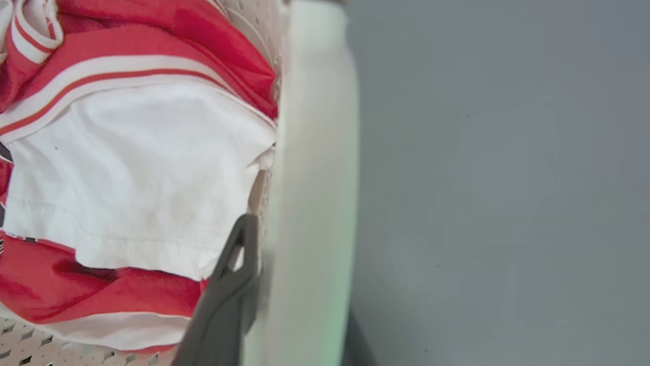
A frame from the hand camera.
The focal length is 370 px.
The estimated depth of the spot at pixel [137, 138] from the camera is 0.175 m.
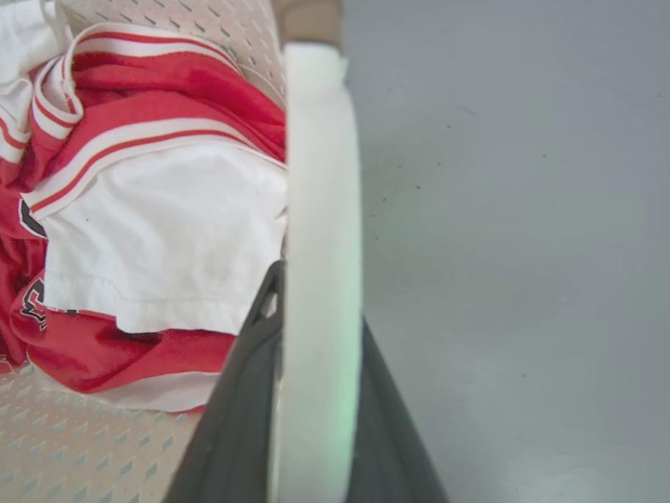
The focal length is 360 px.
The estimated depth of the spot at pixel [174, 34] from the camera is 0.182 m.
